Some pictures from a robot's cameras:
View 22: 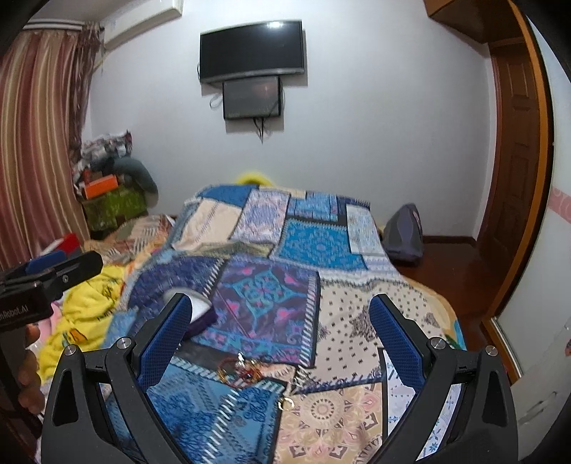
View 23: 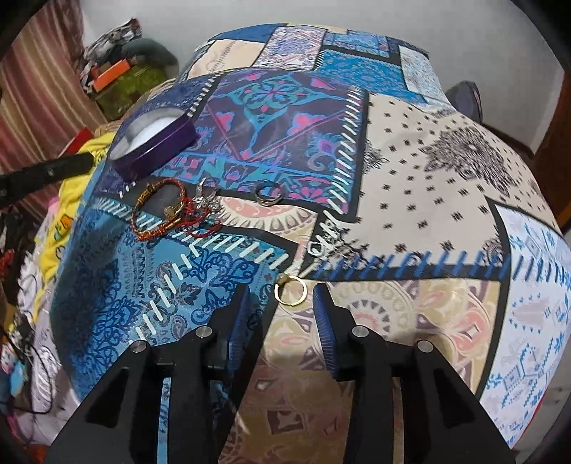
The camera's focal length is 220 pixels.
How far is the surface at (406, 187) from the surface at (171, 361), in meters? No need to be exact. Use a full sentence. From the surface at (406, 187) to the surface at (171, 361) it is 0.2 m.
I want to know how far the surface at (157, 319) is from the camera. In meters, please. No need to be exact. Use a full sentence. The surface at (157, 319) is at a depth of 0.1 m.
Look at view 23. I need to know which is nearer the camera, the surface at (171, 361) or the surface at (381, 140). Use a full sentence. Comparing the surface at (171, 361) and the surface at (381, 140), the smaller distance from the camera belongs to the surface at (171, 361).
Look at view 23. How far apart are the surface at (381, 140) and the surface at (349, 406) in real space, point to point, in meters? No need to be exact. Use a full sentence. The direct distance between the surface at (381, 140) and the surface at (349, 406) works out to 0.2 m.
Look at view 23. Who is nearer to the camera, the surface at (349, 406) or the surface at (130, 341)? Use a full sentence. Between the surface at (349, 406) and the surface at (130, 341), the one closer to the camera is the surface at (349, 406).
